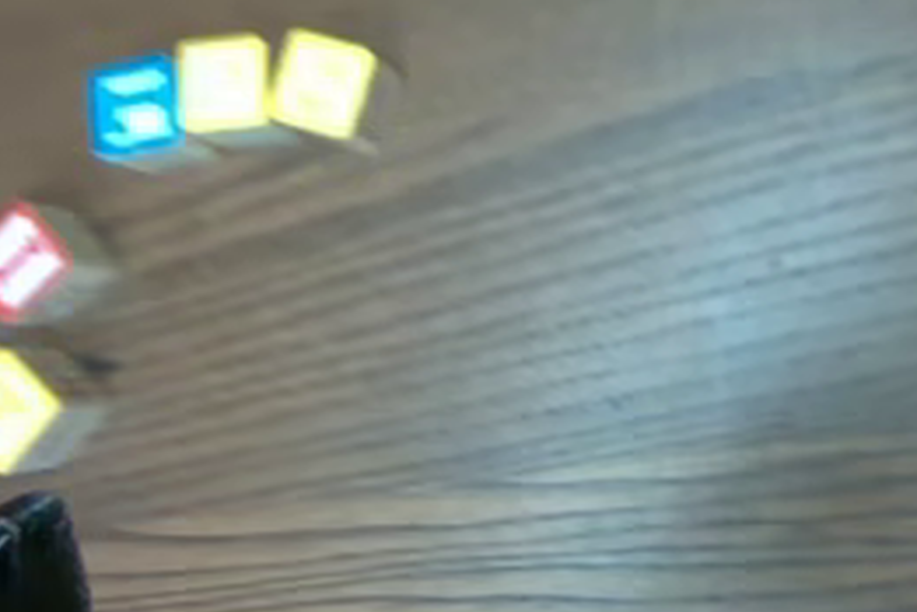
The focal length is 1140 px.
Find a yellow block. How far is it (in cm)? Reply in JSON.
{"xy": [327, 71], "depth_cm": 36.8}
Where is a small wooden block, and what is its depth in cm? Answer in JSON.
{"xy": [22, 410], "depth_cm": 36.2}
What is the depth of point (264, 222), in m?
0.395
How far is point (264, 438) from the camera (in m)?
0.380
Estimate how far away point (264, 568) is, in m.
0.372
